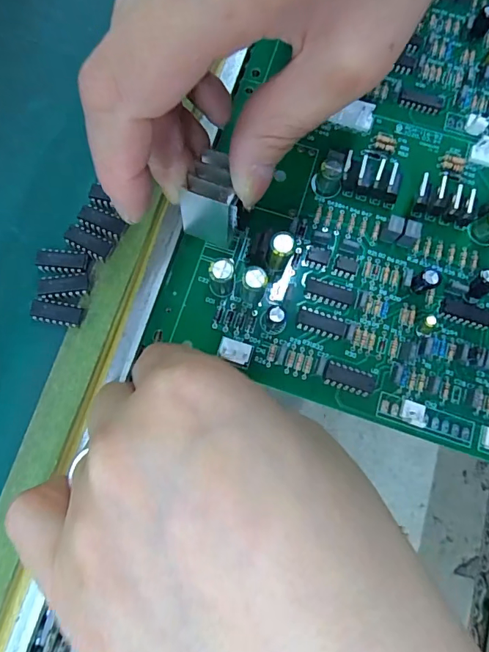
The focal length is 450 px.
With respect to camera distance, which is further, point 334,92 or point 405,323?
point 405,323

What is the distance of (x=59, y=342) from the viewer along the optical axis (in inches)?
6.51

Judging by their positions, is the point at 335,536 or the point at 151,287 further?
the point at 151,287

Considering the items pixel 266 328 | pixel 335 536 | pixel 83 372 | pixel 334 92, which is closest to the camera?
pixel 335 536

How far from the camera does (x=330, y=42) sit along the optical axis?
0.109m

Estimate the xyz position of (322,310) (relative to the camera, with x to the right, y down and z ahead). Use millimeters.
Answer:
(31, -7, 184)

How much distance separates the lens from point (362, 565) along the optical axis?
8.9cm

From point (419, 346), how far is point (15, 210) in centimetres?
17.4

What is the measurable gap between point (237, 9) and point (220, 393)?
0.082 m

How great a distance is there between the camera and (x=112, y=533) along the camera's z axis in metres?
0.097

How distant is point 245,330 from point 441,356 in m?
0.078

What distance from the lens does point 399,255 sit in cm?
19.1

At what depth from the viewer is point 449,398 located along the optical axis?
182 millimetres

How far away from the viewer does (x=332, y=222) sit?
0.192m

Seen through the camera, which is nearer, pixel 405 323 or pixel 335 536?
pixel 335 536

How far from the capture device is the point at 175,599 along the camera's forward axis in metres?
0.090

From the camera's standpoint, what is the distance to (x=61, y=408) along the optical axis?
160 mm

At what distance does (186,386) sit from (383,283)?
11.4 cm

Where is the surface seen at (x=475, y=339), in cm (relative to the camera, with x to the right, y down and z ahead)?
(9.2, 0.5, 18.7)

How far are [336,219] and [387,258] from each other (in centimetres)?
2.7

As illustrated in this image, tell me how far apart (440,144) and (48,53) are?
0.183 meters

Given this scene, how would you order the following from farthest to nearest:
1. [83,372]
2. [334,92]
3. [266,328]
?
1. [266,328]
2. [83,372]
3. [334,92]

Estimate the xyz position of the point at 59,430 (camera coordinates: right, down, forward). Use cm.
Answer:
(-6.5, 3.6, 15.8)
